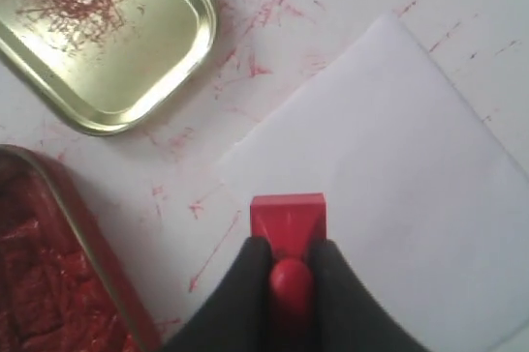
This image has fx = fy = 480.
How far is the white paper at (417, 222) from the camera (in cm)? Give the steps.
Physical size: about 14.8 cm
Opposite edges: (301, 89), (514, 332)
Size in the image = sqrt((514 - 301)^2 + (332 - 89)^2) = 323 px
Depth = focal length * physical size / size in the image = 480 * 14.8 / 323 = 22.0 cm
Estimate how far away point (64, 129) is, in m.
0.22
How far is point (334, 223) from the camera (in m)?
0.22
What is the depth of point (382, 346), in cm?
7.4
